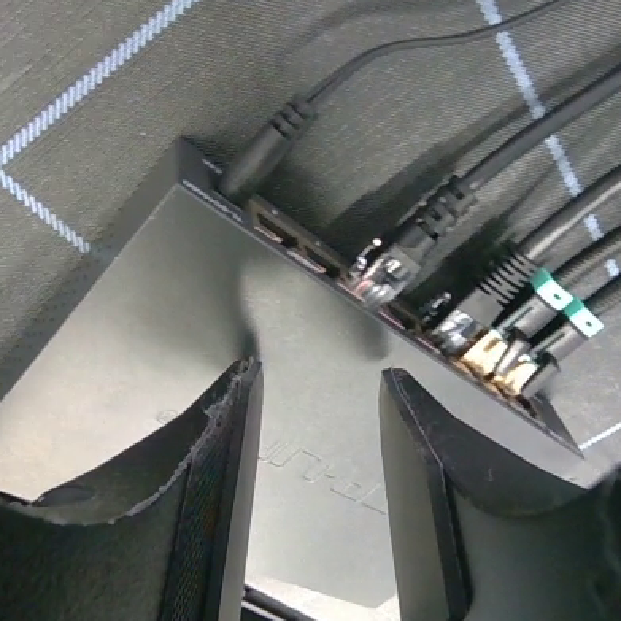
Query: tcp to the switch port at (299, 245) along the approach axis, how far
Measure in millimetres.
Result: 25
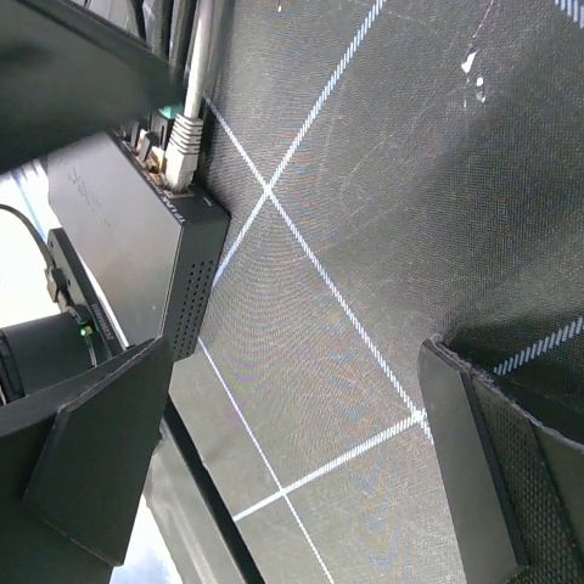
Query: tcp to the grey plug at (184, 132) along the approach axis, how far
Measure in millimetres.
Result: 99
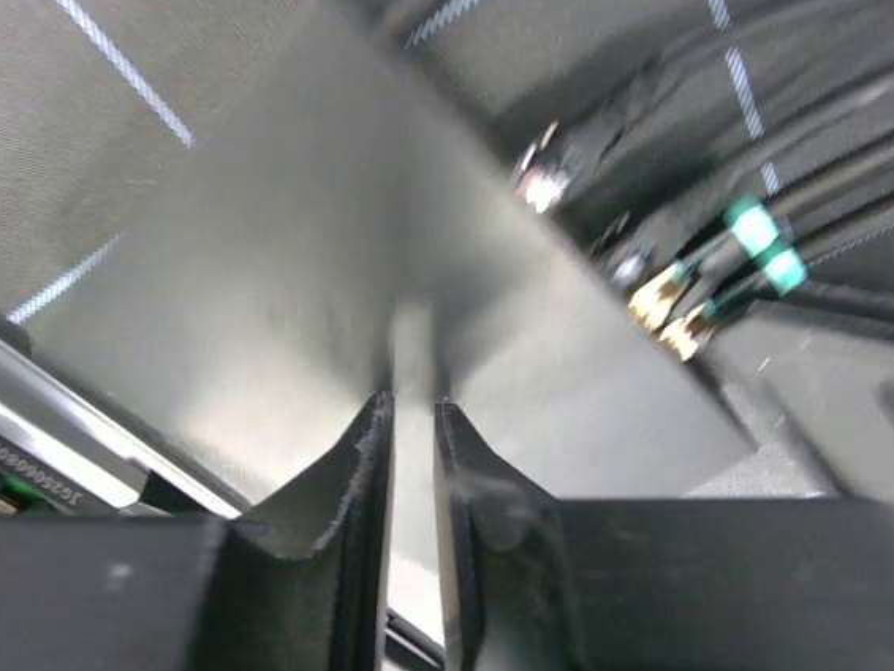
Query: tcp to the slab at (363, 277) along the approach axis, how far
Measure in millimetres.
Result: 22
